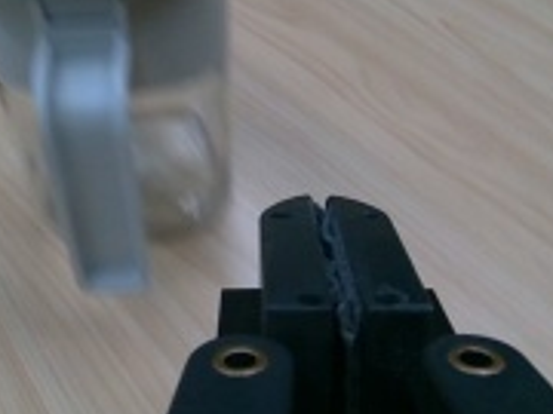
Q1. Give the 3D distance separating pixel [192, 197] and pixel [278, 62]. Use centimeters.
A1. Approximately 11.0 centimeters

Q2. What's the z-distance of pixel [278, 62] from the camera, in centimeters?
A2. Approximately 32.2 centimeters

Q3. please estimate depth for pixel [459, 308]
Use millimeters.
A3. Approximately 231 millimeters

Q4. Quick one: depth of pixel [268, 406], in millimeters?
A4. Approximately 63 millimeters

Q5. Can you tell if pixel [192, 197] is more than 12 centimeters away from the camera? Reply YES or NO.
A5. YES

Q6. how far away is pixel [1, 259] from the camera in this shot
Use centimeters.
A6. Approximately 23.6 centimeters

